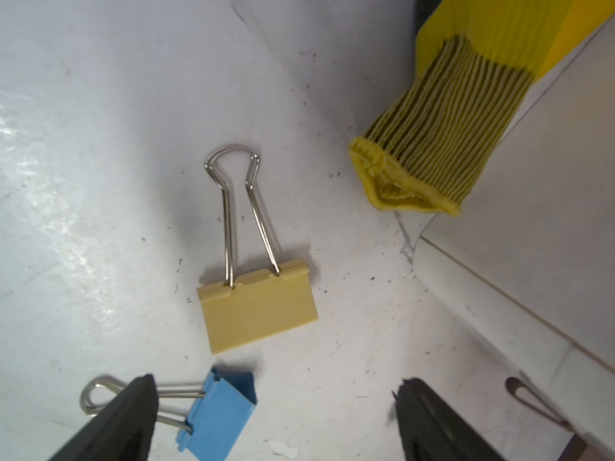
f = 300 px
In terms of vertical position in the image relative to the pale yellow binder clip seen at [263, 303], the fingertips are further down.
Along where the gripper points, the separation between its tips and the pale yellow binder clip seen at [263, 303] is 4.7 centimeters.
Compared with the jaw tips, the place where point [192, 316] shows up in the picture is higher.
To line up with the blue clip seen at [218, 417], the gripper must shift left.
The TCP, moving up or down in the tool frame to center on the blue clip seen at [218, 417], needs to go 7.0 centimeters down.
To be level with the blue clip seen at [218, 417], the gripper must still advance 3.7 centimeters.
